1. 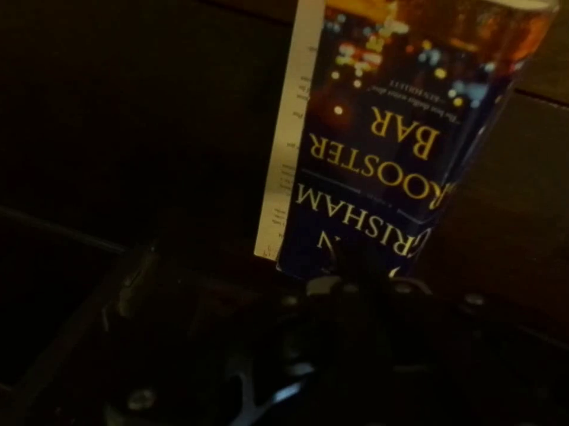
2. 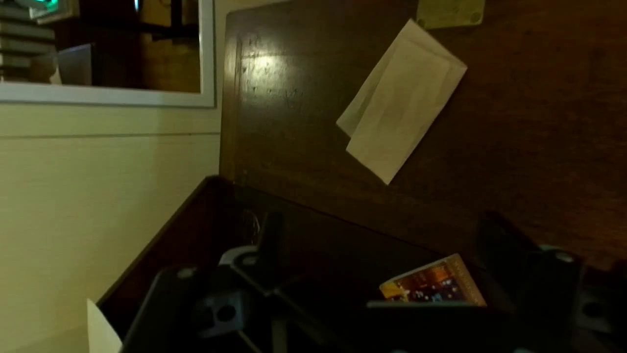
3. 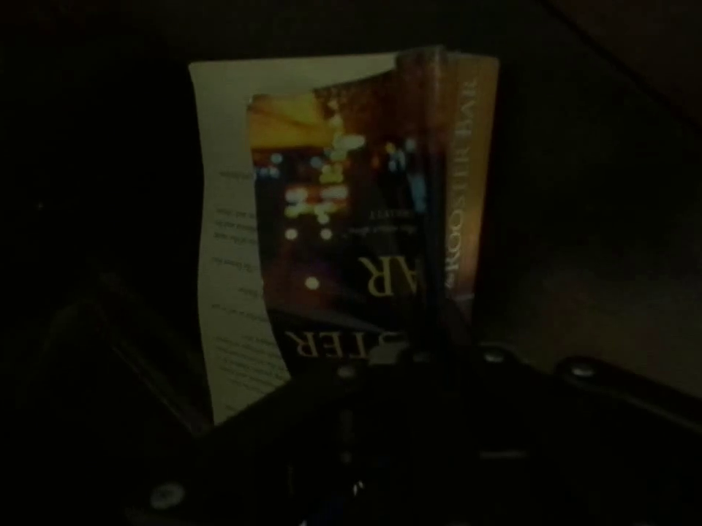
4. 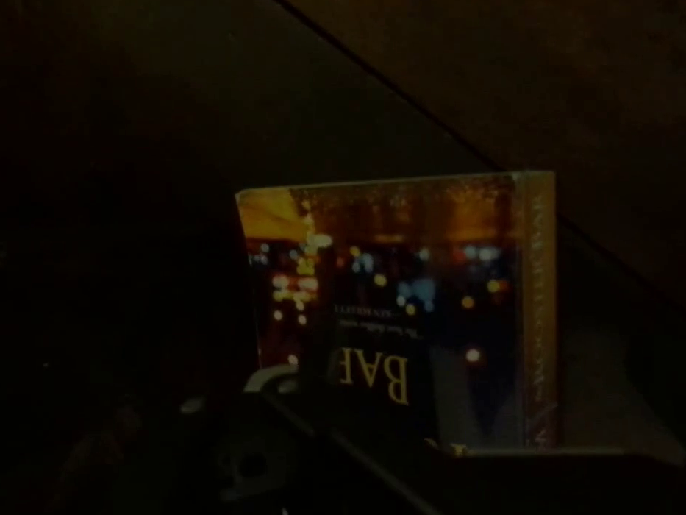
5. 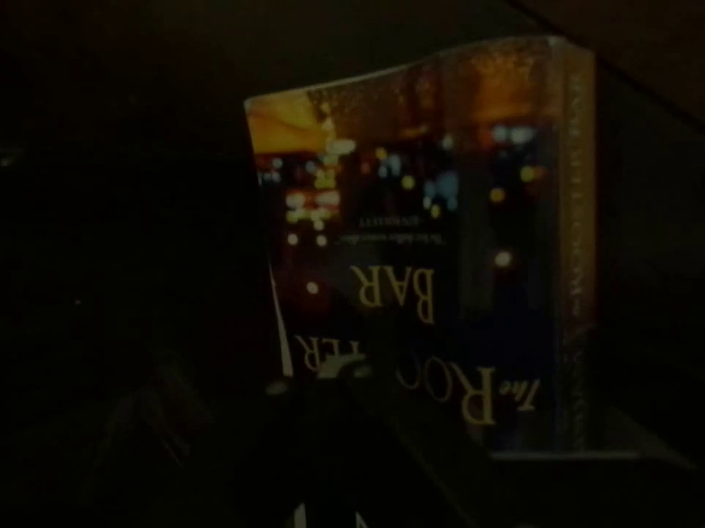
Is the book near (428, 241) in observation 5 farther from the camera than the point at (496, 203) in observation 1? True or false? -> False
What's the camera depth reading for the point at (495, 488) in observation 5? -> 7.5 cm
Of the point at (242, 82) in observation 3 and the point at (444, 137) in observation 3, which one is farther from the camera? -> The point at (242, 82) in observation 3
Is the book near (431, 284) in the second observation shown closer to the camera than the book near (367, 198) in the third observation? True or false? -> False
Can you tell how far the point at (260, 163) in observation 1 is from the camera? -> 29.1 cm
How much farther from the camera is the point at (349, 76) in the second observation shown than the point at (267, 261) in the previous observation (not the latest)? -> 29.8 cm
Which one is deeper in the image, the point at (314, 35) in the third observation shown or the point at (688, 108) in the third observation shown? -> The point at (314, 35) in the third observation shown
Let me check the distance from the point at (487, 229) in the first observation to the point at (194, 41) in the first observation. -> 21.2 cm
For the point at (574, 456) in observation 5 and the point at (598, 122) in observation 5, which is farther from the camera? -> The point at (598, 122) in observation 5
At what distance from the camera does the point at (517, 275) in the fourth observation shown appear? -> 14.7 cm
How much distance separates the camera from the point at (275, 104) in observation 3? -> 18.9 cm
